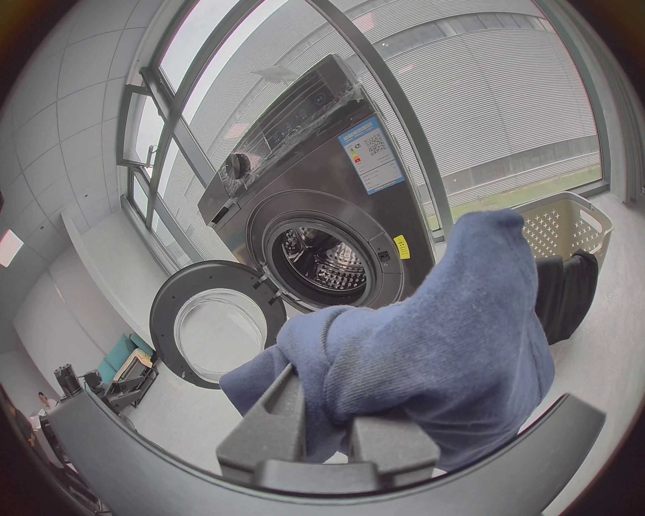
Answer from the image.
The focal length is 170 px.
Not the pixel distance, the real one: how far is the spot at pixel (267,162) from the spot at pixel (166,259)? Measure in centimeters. ~403.8 cm
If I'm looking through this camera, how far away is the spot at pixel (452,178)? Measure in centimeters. ~79.4 cm
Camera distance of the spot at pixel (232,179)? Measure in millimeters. ~370 mm
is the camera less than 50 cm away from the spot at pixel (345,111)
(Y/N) Y
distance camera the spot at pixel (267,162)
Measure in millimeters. ~308 mm
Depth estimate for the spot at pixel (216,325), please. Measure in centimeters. ~45.9 cm
